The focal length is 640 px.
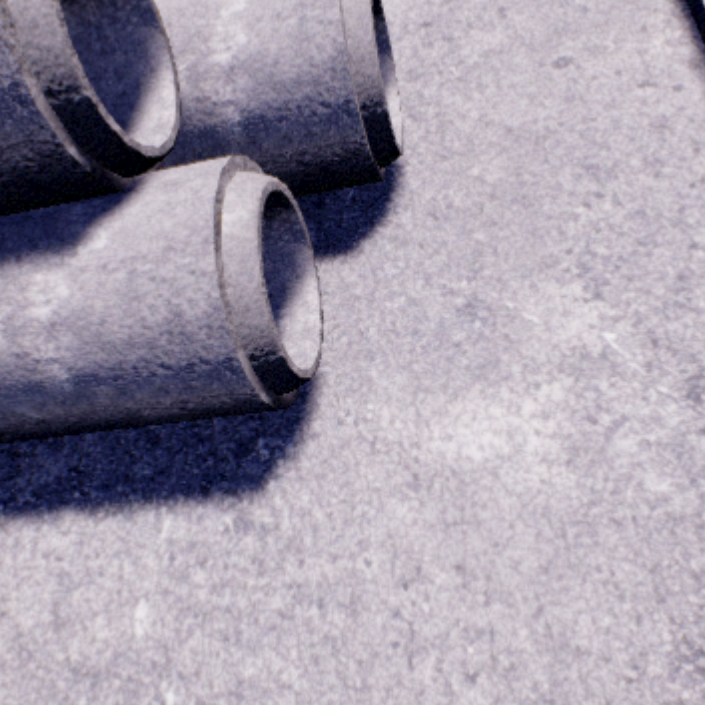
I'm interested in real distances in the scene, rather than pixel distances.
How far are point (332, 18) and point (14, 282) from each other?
5.43 ft

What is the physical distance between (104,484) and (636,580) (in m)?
2.27

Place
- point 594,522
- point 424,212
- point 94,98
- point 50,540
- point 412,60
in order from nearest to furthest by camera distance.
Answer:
point 94,98, point 594,522, point 50,540, point 424,212, point 412,60

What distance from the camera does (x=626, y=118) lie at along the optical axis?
126 inches

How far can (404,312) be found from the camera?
299 centimetres

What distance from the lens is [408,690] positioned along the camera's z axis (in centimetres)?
224

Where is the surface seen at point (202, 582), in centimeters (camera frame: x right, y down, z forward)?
(-61, 95, 262)

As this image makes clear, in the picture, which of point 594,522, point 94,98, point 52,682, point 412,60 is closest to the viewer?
point 94,98

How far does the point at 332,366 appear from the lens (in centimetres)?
295

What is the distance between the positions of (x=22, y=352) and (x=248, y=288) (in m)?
0.89

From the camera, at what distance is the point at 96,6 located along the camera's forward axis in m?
2.66

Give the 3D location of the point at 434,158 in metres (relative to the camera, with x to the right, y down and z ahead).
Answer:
(0.44, -1.03, 3.40)

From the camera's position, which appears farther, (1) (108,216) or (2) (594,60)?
(2) (594,60)

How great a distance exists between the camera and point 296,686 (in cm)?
235

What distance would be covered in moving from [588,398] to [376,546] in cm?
104

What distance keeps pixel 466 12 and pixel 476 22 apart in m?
0.12

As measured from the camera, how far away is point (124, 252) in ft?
7.49

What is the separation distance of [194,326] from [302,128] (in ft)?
3.76

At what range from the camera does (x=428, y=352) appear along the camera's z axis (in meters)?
2.86

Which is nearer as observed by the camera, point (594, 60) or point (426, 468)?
point (426, 468)

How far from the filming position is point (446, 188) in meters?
3.28

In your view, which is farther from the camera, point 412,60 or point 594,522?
point 412,60

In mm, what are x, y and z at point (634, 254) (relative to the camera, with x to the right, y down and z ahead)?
(1258, -435, 2837)
